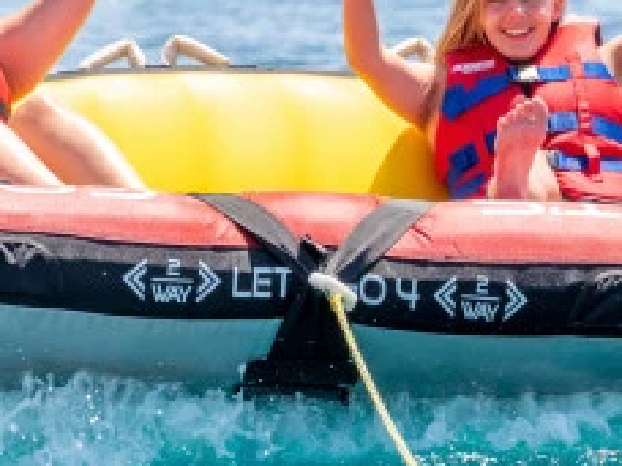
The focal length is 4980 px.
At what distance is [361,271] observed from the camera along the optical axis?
9.64 meters

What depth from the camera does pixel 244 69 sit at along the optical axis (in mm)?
12958

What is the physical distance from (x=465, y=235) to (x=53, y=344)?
844mm

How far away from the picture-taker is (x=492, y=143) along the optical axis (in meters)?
11.5

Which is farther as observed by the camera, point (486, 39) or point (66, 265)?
point (486, 39)

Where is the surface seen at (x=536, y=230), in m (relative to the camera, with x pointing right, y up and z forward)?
(0.45, 0.01, 9.96)

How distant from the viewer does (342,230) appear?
9.88 metres

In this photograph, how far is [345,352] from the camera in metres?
9.85

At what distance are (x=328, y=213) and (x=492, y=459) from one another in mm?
614

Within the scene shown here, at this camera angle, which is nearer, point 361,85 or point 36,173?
point 36,173

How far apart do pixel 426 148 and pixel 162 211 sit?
2.55 meters

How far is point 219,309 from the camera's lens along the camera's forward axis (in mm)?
9669

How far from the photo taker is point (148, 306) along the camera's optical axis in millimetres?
9644

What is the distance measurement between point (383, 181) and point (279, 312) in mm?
2518

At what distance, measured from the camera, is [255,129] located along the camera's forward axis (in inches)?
490

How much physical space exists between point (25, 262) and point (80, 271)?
106 mm

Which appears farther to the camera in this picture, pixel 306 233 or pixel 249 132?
pixel 249 132

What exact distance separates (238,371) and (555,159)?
1.73m

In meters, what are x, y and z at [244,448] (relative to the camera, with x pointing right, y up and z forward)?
(-0.14, -0.44, 10.09)

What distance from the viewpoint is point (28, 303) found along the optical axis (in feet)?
31.6

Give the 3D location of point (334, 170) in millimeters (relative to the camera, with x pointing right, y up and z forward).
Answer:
(57, 155, 12262)
